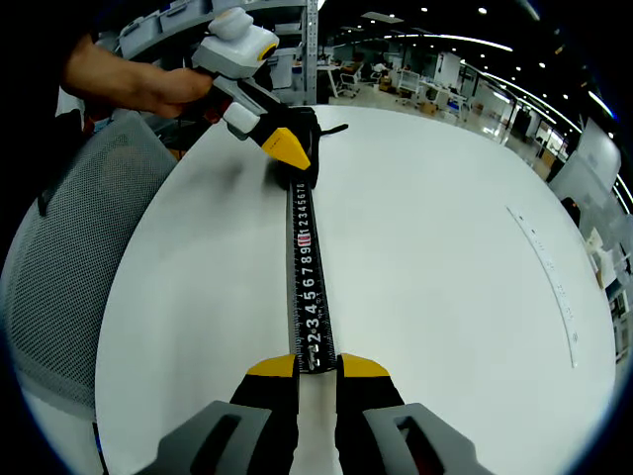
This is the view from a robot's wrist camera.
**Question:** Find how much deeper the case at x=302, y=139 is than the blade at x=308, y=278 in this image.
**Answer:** ~4.7 cm.

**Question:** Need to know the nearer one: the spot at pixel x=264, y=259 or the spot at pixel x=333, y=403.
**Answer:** The spot at pixel x=333, y=403.

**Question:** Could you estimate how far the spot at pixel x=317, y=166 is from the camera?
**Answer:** ~21.6 cm.

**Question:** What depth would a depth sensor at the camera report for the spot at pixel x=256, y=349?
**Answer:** ~12.9 cm.

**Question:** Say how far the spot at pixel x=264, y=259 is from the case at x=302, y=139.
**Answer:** ~12.6 cm.

